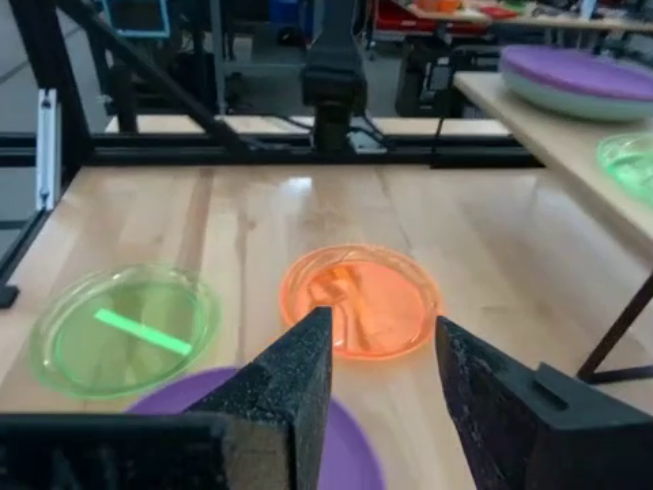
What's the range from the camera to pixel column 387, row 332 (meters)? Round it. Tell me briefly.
Relative to the camera, pixel column 387, row 332 sits at a depth of 0.40m.
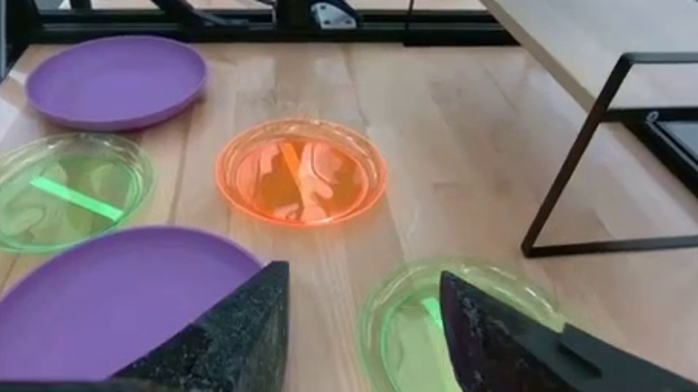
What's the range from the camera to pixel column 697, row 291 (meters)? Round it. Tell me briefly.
Relative to the camera, pixel column 697, row 291 sits at a depth of 0.40m.
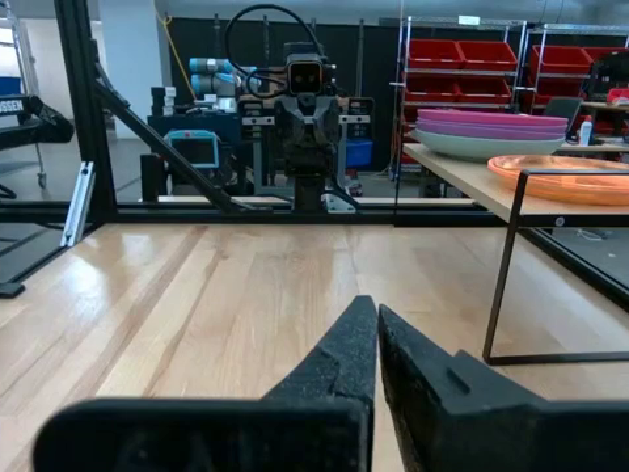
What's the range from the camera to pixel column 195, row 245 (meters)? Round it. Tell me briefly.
Relative to the camera, pixel column 195, row 245 sits at a depth of 0.64m.
